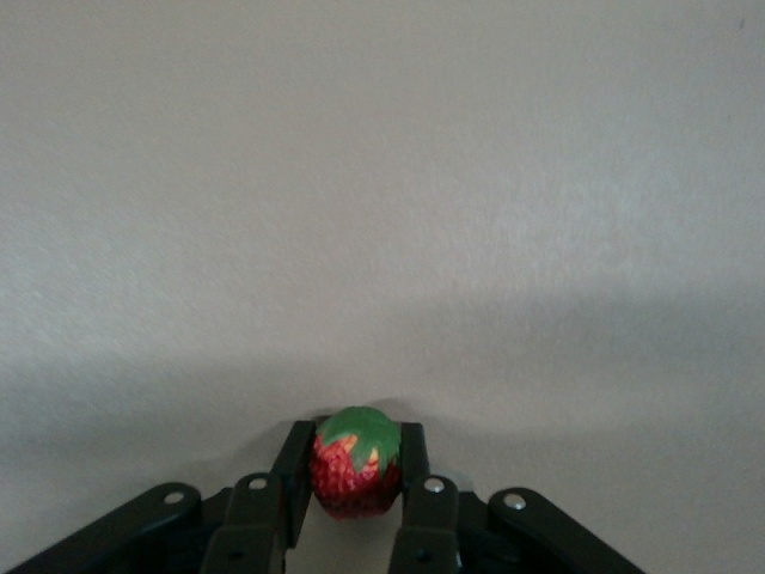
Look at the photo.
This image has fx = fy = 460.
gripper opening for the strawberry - 2.6 centimetres
